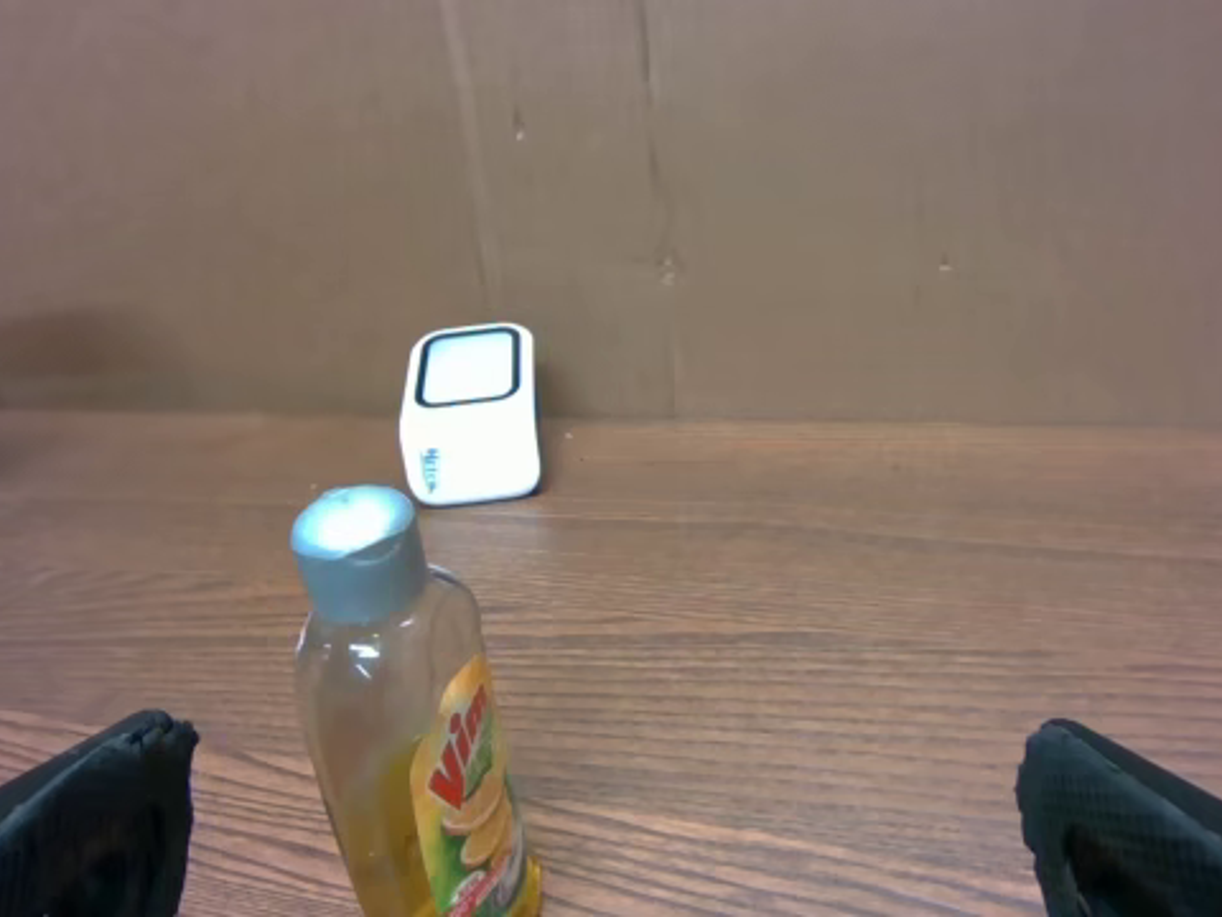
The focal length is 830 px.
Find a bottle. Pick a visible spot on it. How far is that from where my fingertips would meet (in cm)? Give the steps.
Where the fingertips would meet: pixel (624, 758), depth ≈ 9.5 cm
Bottle: pixel (393, 678), depth ≈ 21.2 cm
Ahead = object depth - fingertip depth = 21.2 - 9.5 = 11.7 cm
Right of the fingertips ≈ -6.0 cm
Down from the fingertips ≈ 2.3 cm
Straight-line distance = sqrt(ahead^2 + right^2 + down^2) = sqrt(11.7^2 + (-6.0)^2 + 2.3^2) = 13.3 cm
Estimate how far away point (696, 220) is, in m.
0.59
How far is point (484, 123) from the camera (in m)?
0.60
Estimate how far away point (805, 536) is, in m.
0.48
